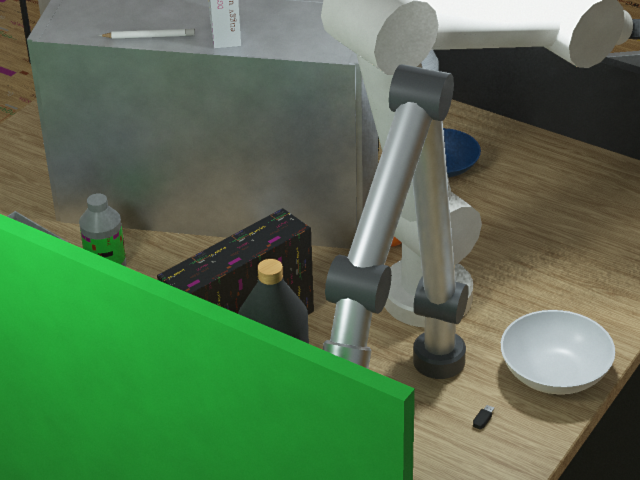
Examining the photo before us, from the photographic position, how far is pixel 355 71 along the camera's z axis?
2.249m

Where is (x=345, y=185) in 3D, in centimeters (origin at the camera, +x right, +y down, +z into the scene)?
(3.8, -8.2, 237.4)

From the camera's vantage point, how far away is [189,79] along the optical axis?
2.303 meters

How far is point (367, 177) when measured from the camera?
95.48 inches

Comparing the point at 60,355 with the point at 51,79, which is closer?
the point at 60,355

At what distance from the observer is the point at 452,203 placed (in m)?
2.201

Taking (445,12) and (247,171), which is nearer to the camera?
(445,12)

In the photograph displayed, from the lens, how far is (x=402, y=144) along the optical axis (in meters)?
1.816

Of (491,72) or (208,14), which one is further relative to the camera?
(491,72)

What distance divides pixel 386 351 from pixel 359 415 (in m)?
0.714

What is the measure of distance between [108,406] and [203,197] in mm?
687

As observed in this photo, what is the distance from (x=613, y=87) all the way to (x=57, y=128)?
89.5cm

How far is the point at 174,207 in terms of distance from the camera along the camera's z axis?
2.459 meters

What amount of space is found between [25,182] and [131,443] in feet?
2.940

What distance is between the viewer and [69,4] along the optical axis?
2392 mm

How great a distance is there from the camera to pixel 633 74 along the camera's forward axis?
2528 mm

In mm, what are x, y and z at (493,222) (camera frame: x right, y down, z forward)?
(274, -28, 2493)
